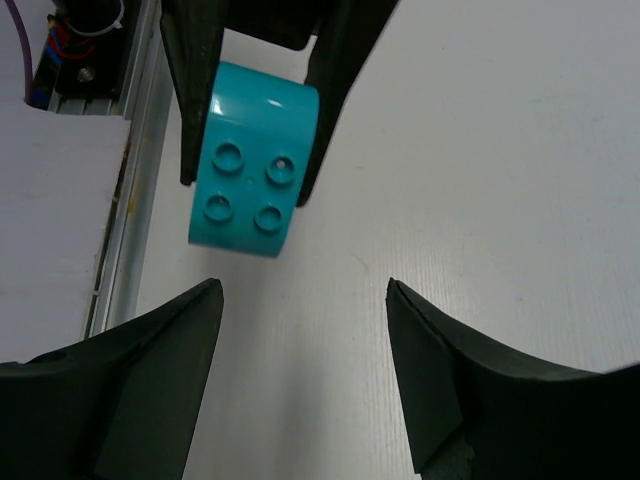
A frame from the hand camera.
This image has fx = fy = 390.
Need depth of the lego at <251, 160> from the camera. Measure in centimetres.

11.9

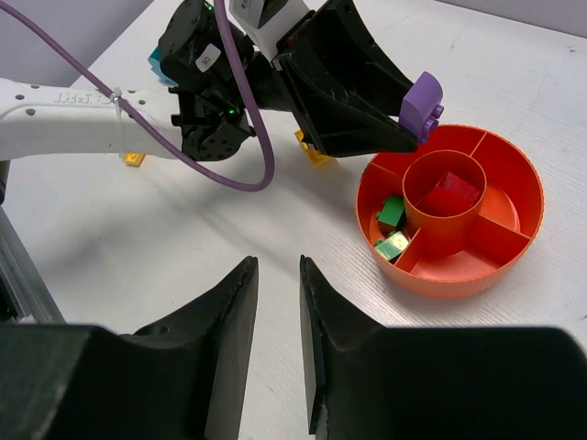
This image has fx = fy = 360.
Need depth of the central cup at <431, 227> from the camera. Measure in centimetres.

29.2

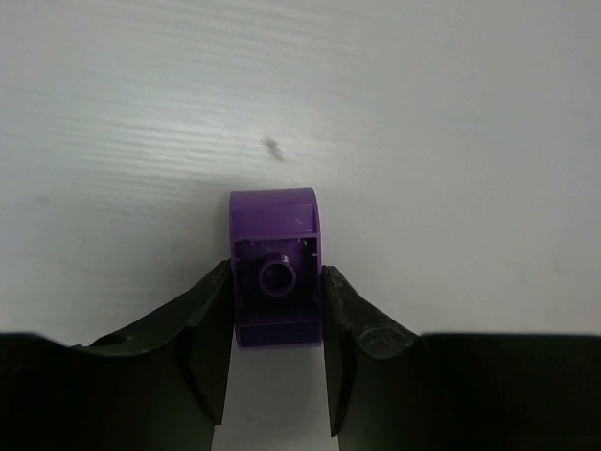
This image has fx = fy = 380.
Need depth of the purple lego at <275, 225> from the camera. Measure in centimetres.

13.0

